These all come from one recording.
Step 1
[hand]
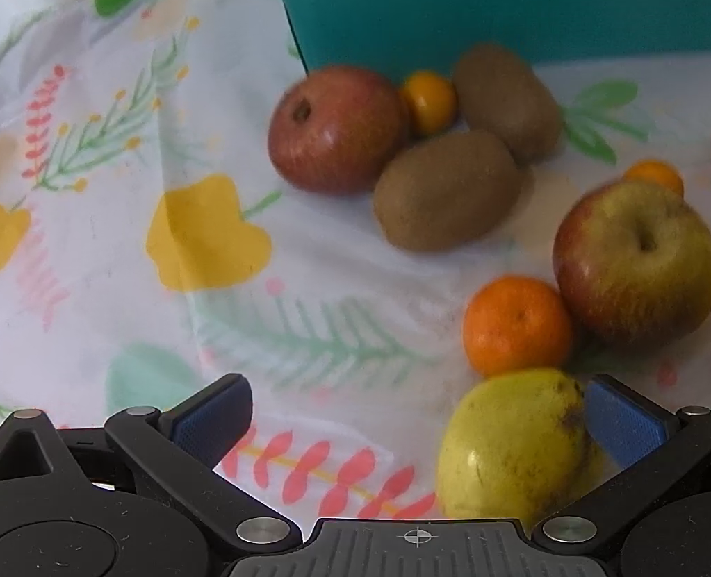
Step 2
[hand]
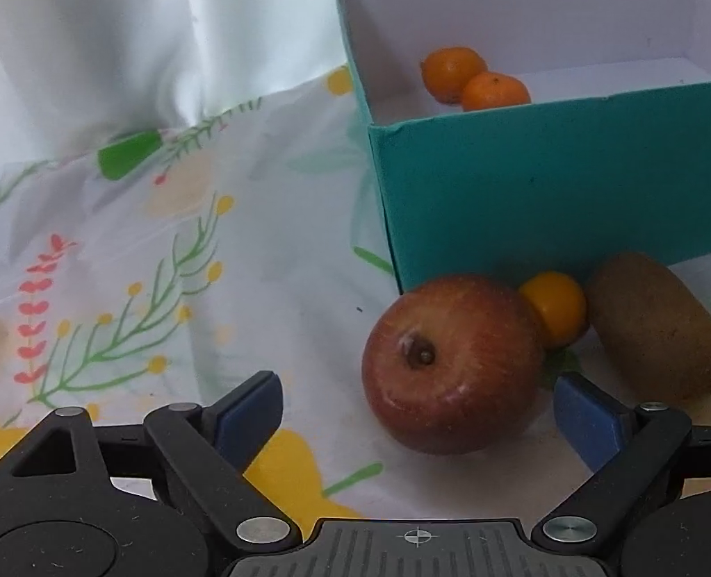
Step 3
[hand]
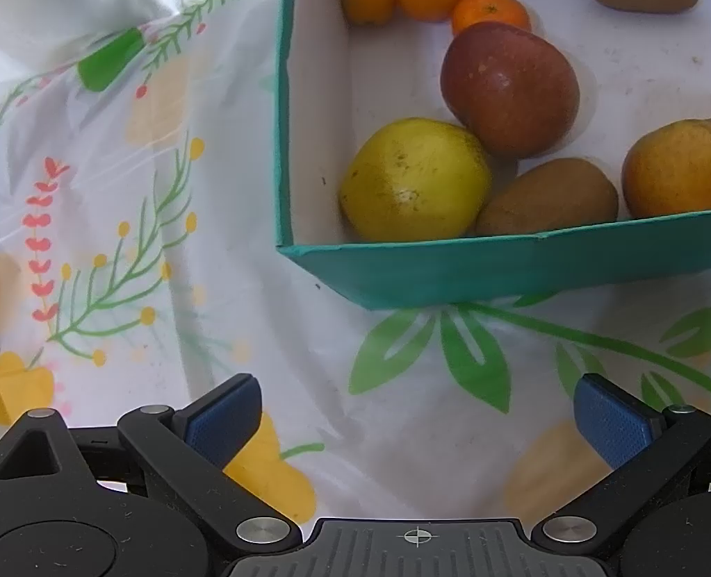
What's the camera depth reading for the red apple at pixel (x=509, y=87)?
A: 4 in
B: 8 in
B
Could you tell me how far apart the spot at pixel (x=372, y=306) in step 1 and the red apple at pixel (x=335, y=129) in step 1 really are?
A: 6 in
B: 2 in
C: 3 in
C
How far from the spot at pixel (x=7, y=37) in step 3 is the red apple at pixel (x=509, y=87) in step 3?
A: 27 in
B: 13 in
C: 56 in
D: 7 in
B
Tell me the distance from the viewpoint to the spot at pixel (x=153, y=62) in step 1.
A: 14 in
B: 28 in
A
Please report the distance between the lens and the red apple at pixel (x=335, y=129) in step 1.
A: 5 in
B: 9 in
B
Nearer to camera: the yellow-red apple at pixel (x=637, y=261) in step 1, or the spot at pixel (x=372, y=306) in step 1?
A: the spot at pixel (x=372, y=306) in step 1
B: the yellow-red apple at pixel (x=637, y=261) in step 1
B
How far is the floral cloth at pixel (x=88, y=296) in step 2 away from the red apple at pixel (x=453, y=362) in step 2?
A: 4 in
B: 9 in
B
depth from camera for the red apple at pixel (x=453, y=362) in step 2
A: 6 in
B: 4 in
A
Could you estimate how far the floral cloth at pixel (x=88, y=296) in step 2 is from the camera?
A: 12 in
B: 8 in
A
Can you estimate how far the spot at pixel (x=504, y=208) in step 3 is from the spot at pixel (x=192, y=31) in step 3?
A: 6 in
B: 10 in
B
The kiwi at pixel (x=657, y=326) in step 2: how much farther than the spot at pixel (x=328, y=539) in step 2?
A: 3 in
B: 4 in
B
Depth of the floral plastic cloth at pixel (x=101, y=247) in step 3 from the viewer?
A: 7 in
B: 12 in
B
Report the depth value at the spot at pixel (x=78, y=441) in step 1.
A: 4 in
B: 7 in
A
